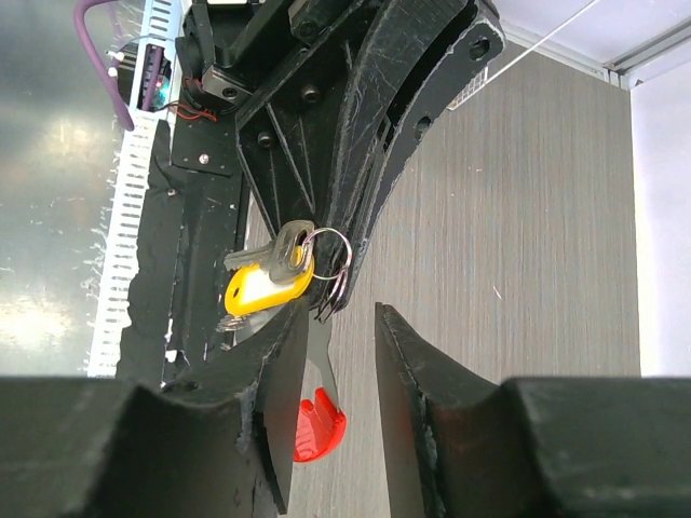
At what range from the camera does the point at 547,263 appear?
67.3cm

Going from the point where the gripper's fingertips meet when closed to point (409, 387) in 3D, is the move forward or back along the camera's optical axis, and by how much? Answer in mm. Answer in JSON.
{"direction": "back", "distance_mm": 78}

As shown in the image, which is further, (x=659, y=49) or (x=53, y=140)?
(x=659, y=49)

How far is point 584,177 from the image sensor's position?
2.400 ft

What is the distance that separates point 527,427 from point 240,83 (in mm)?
174

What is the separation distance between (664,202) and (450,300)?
0.478 meters

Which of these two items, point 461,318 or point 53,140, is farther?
point 461,318

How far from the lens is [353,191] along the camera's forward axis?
153 mm

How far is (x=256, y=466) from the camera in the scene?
0.067 meters

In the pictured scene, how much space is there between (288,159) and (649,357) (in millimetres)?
821

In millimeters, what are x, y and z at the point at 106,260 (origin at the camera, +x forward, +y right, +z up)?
(428, -245, -2)

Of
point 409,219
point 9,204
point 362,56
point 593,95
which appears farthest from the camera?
point 593,95

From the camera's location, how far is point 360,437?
515 millimetres

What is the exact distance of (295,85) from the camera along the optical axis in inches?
6.19

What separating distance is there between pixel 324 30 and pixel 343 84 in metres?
0.019

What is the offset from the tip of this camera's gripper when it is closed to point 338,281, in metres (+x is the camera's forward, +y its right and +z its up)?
(0.011, 0.000, 0.009)

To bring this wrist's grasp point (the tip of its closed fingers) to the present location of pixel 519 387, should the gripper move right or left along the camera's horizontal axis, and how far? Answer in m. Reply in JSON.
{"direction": "right", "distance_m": 0.017}

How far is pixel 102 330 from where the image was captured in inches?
16.50

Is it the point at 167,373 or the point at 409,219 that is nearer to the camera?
the point at 167,373

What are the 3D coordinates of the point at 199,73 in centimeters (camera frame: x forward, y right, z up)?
(37.5, -13.2, 16.5)

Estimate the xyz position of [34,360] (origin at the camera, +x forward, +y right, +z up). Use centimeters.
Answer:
(39.5, -29.6, -9.7)

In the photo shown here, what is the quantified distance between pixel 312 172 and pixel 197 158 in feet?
1.160

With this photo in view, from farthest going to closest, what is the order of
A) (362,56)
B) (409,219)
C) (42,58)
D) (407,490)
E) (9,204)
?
(409,219) > (42,58) > (9,204) > (362,56) > (407,490)

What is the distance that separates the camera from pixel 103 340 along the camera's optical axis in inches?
16.49

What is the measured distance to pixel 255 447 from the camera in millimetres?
64

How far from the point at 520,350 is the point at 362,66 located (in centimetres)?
59.3

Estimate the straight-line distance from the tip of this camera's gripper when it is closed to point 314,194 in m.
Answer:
0.045
